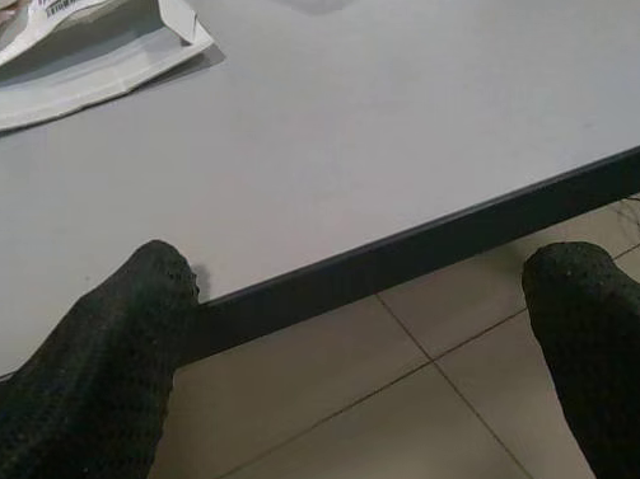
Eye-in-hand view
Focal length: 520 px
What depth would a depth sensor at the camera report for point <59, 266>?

I'd estimate 0.130 meters.

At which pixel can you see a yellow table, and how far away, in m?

This image doesn't seem to have a yellow table in it.

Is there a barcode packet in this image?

yes

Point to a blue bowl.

The camera can't see the blue bowl from here.

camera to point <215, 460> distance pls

Point <215, 460> sits about 0.831 meters away.

